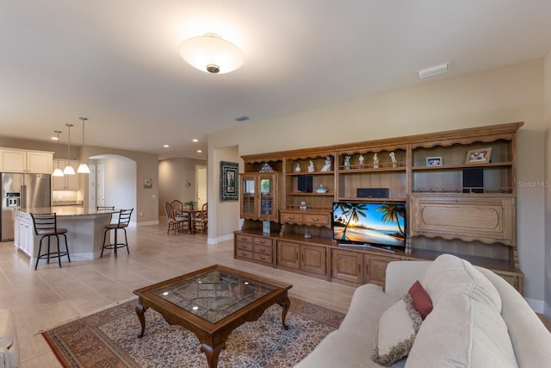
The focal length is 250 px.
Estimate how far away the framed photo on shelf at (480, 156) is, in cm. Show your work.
Edge pixels: (466, 156), (491, 155)
Physical size ≈ 29.6 cm
Size in pixels = √((491 - 466)² + (156 - 155)²) = 25 px
Distance = focal length × physical size / size in pixels = 250 × 29.6 / 25 = 296.0 cm
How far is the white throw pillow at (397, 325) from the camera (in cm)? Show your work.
Edge pixels: (409, 295), (381, 365)
Physical size ≈ 40.6 cm
Size in pixels = √((409 - 381)² + (365 - 295)²) = 75 px
Distance = focal length × physical size / size in pixels = 250 × 40.6 / 75 = 135.3 cm
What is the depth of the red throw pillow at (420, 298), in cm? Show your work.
Edge pixels: (410, 286), (430, 313)
Physical size ≈ 19.3 cm
Size in pixels = √((430 - 410)² + (313 - 286)²) = 34 px
Distance = focal length × physical size / size in pixels = 250 × 19.3 / 34 = 141.9 cm
